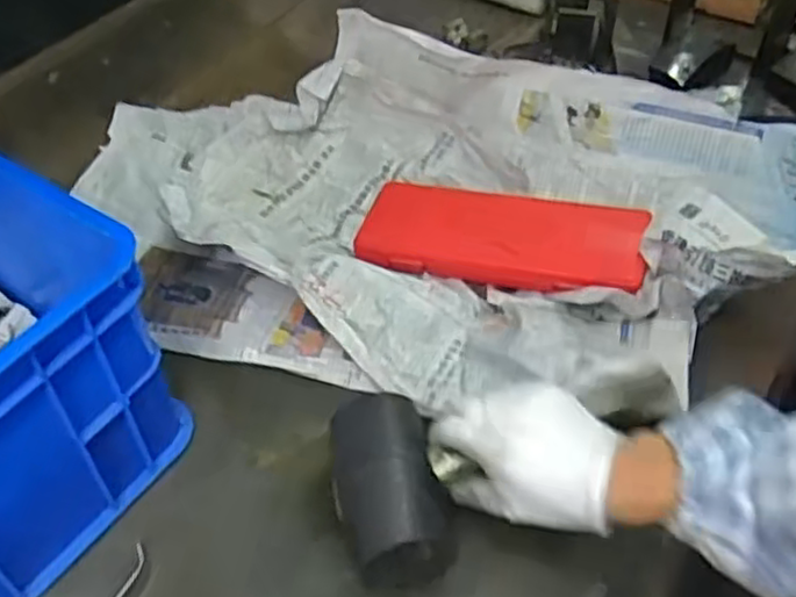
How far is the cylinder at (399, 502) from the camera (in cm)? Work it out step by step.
Endpoints: (360, 394), (418, 586)
Physical size ~ 13.8 cm
Size in the image = sqrt((418 - 360)**2 + (586 - 394)**2) = 201 px
Focal length ~ 800 px
Depth = focal length * physical size / size in the image = 800 * 13.8 / 201 = 54.9 cm
